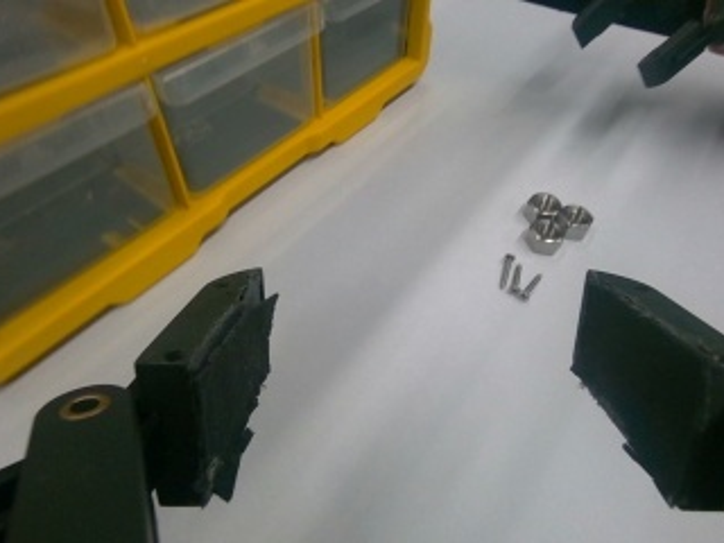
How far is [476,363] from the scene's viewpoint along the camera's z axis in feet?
0.847

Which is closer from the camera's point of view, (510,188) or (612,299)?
(612,299)

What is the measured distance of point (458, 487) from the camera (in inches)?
8.53

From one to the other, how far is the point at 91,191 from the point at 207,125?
0.236ft

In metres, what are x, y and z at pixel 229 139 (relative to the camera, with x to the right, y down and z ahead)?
(-0.080, -0.080, 0.300)

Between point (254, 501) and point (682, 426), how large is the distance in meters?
0.187

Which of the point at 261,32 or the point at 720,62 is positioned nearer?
the point at 261,32

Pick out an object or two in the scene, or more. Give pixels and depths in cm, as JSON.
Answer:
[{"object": "yellow drawer organizer", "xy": [127, 170], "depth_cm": 25.4}]

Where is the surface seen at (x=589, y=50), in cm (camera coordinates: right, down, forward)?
(23.2, -22.5, 49.0)

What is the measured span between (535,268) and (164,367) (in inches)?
10.58

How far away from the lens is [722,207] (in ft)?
1.111

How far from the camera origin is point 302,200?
34.0 cm

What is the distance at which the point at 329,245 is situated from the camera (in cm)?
31.3

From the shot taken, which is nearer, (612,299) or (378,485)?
(612,299)

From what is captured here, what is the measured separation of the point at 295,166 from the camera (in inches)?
14.30

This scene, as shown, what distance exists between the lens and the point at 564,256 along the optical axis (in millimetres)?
307

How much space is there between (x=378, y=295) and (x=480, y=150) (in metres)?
0.164

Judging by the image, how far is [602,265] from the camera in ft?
0.991
